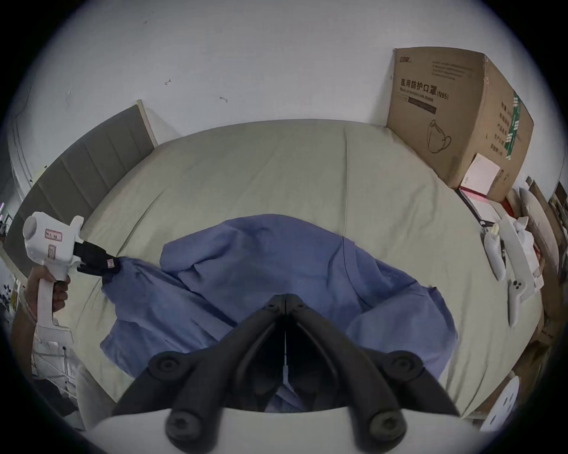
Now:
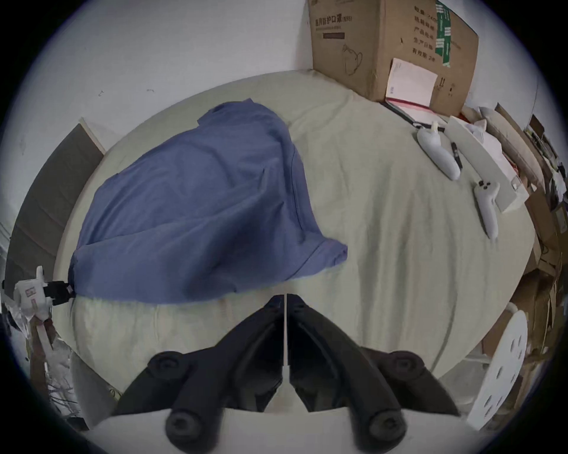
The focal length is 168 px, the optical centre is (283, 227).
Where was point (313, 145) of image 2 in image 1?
[428, 245]
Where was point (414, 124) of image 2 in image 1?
[480, 222]
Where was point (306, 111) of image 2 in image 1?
[411, 196]
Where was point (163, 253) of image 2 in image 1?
hidden
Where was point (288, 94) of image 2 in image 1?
[386, 164]
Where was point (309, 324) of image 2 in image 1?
on the gripper
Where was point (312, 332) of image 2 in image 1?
on the gripper
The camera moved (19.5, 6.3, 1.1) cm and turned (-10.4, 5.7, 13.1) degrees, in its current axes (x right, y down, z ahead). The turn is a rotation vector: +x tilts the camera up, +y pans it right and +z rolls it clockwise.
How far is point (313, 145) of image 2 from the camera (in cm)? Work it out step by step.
Same point in image 1: (428, 245)
Lens distortion: too large to triangulate
Estimated depth ≈ 25.1 cm
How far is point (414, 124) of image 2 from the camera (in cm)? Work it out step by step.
Same point in image 1: (480, 222)
Lens distortion: too large to triangulate
Estimated depth ≈ 28.1 cm
